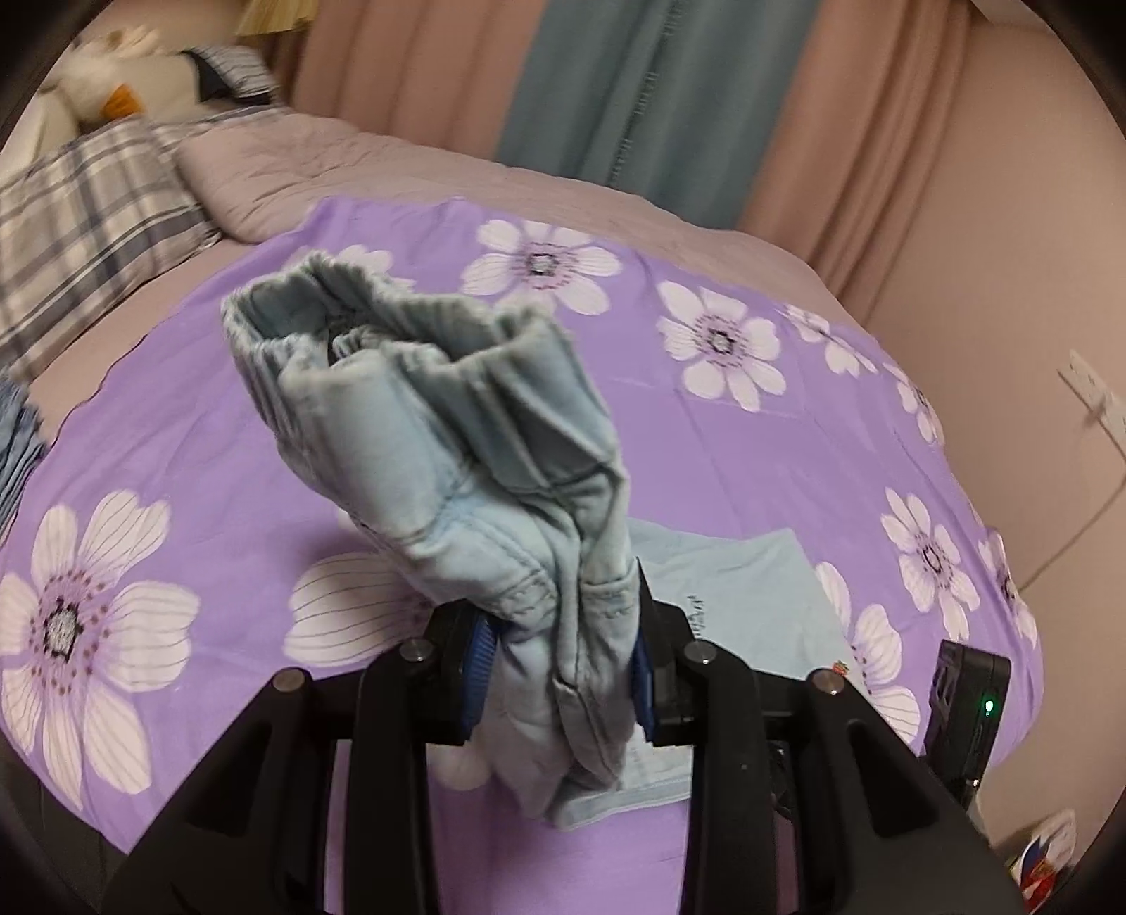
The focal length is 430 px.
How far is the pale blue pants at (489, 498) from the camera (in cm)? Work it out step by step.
Real size ≈ 5.5 cm
Endpoints: (392, 560), (612, 421)
Size in pixels = √((612 − 392)² + (560 − 421)²) = 260 px
Distance = focal length × real size ÷ size in pixels = 430 × 5.5 ÷ 260 = 9.1 cm
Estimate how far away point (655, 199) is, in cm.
115.6
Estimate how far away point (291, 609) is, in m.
0.205
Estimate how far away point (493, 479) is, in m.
0.089
